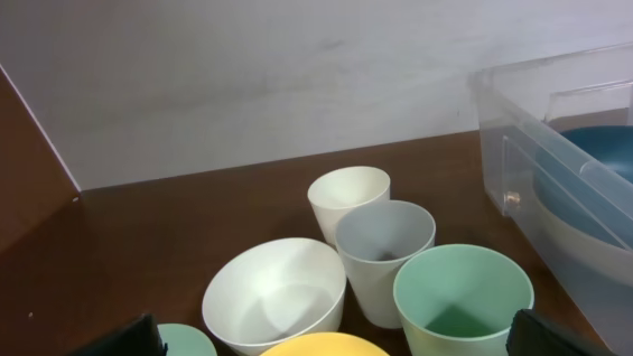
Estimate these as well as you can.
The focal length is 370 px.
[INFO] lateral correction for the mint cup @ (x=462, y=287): Right
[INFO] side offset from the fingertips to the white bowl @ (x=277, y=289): 61 millimetres left
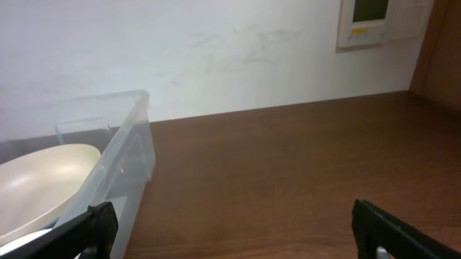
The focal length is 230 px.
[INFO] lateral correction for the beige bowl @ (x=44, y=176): Left
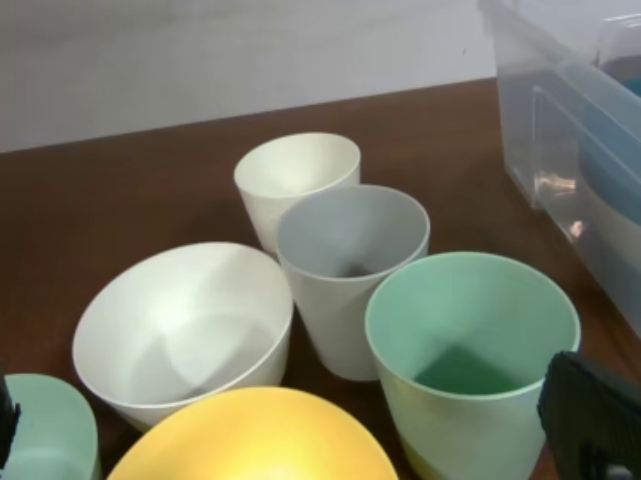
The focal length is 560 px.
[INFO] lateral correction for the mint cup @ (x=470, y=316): Right
